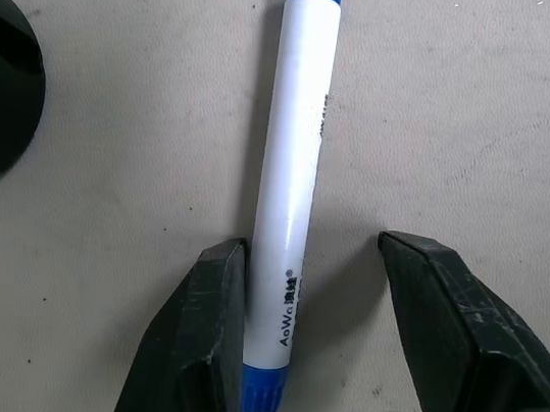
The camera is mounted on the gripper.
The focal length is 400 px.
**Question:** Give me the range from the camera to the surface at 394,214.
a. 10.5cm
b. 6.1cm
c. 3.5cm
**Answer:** a.

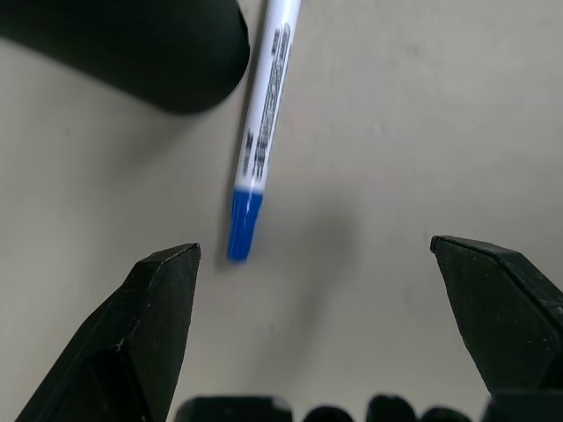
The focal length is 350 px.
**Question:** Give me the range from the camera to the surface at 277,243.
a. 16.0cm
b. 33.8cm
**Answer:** a.

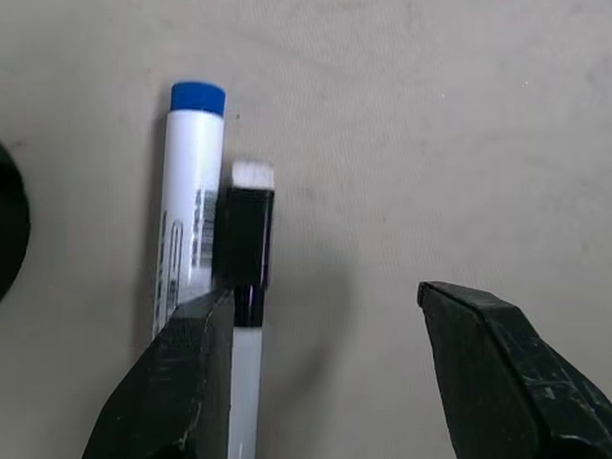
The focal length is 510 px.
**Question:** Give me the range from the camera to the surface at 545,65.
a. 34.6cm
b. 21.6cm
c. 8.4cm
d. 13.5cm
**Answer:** d.

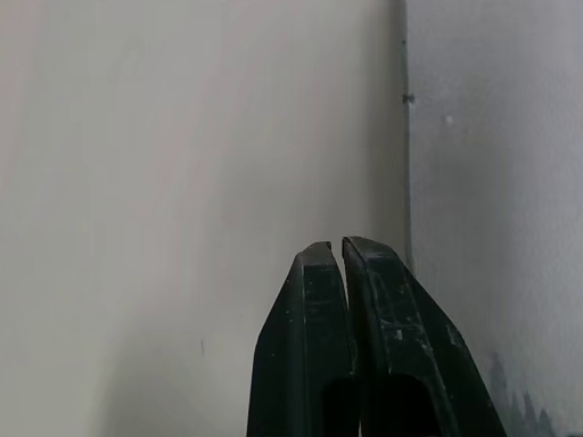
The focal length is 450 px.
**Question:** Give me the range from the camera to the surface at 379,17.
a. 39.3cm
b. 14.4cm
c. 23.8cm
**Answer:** b.

